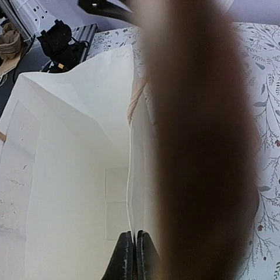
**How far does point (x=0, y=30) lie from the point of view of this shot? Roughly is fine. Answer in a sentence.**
By my estimate, point (x=0, y=30) is 0.68m from the camera.

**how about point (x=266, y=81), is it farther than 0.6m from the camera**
No.

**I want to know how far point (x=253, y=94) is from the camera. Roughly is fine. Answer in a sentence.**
Seen from the camera, point (x=253, y=94) lies at a depth of 0.40m.

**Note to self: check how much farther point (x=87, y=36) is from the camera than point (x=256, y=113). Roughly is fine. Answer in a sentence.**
The difference in camera distance, point (x=87, y=36) minus point (x=256, y=113), is 0.24m.

